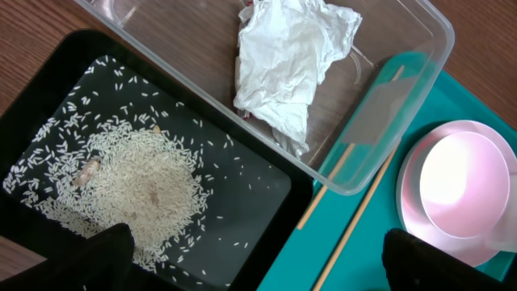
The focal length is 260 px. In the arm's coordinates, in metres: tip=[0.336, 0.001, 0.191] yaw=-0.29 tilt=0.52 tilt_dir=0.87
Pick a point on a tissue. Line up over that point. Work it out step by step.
Tissue: pixel (296, 35)
Spot straight below the gripper: (220, 179)
Error right in the picture ≈ 0.069 m
Error up in the picture ≈ 0.145 m
Picture right, in the arm's axes = (cos(yaw), sin(yaw)) = (cos(-0.29), sin(-0.29)) = (0.958, -0.286)
Picture up, in the arm's axes = (-sin(yaw), cos(yaw)) = (0.286, 0.958)
Move = error right × picture right + error up × picture up = 0.069 × (0.958, -0.286) + 0.145 × (0.286, 0.958) = (0.108, 0.119) m
New position = tip + move = (0.336, 0.001) + (0.108, 0.119) = (0.444, 0.120) m
Distance to move = √(0.108² + 0.119²) = 0.161 m
Lined up before the move (within 0.02 m)? 0.161 ≥ 0.02, so no
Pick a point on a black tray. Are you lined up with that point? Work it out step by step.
Black tray: pixel (36, 233)
Spot straight below the gripper: (220, 179)
Error right in the picture ≈ -0.169 m
Error up in the picture ≈ -0.046 m
Picture right, in the arm's axes = (cos(yaw), sin(yaw)) = (cos(-0.29), sin(-0.29)) = (0.958, -0.286)
Picture up, in the arm's axes = (-sin(yaw), cos(yaw)) = (0.286, 0.958)
Move = error right × picture right + error up × picture up = -0.169 × (0.958, -0.286) + (-0.046) × (0.286, 0.958) = (-0.175, 0.004) m
New position = tip + move = (0.336, 0.001) + (-0.175, 0.004) = (0.161, 0.005) m
Distance to move = √((-0.175)² + 0.004²) = 0.175 m
Lined up (within 0.02 m)? 0.175 ≥ 0.02, so no
